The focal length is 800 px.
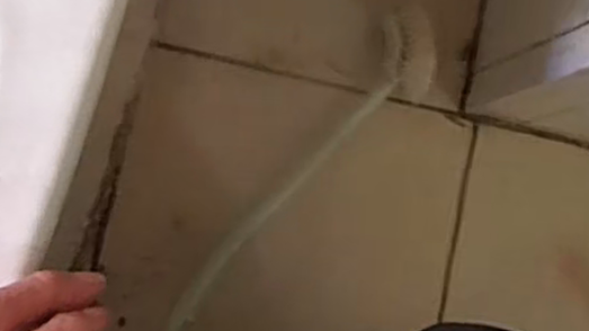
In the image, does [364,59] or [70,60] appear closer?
[70,60]

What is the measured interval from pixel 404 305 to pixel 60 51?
505mm

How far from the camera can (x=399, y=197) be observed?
0.78 m

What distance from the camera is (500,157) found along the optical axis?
78.1cm

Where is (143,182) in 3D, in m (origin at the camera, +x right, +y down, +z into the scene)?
(-0.142, 0.016, 0.751)

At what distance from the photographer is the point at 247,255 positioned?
76.7 cm

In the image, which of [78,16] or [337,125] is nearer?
[78,16]

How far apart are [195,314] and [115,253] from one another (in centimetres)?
9.4

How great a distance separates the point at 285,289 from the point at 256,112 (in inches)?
6.82

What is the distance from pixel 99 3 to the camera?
1.203ft

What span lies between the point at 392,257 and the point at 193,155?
0.21 meters

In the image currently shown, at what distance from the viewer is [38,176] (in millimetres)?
357

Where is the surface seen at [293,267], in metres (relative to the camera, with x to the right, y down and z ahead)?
(-0.001, 0.098, 0.775)

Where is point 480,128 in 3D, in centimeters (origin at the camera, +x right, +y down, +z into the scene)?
(18.0, -3.6, 79.0)

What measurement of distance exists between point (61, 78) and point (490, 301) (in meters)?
0.53

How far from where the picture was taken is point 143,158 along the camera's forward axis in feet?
2.47

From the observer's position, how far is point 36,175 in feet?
1.17

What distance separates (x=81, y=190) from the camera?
733 millimetres

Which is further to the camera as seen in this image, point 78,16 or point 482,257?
point 482,257

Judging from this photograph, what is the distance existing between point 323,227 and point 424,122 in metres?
0.14

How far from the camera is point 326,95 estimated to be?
783 mm
